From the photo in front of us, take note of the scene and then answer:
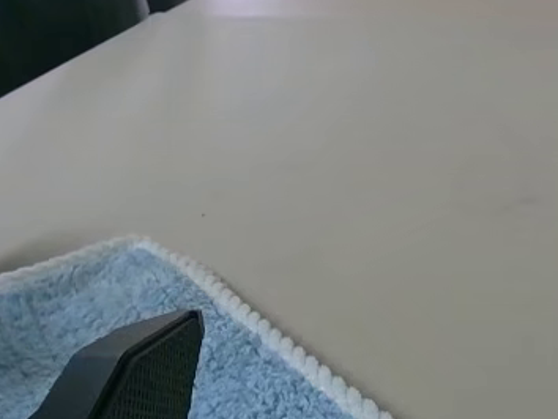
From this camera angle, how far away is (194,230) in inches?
11.78

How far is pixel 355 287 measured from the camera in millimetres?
231

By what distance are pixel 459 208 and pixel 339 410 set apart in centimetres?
10.8

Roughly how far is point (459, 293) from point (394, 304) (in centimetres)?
2.3

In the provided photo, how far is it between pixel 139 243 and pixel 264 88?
17.2 centimetres

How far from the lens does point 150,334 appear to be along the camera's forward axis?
0.09 meters

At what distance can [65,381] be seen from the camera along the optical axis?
0.241ft

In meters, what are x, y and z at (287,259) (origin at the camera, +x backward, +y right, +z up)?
(-0.259, 0.004, -0.021)

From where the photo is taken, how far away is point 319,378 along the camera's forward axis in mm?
193

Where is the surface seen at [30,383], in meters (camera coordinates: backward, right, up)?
(-0.234, -0.091, -0.064)

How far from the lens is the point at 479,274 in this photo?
8.48 inches

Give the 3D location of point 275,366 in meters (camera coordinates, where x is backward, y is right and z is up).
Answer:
(-0.203, -0.001, -0.052)

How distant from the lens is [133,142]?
0.42 metres

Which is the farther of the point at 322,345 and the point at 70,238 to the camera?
the point at 70,238

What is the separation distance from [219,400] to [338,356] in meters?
0.04

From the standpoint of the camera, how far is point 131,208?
1.105ft

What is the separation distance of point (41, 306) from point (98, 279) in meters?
0.03

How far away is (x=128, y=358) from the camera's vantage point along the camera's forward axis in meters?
0.08

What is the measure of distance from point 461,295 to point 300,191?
0.11 metres

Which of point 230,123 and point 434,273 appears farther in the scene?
point 230,123
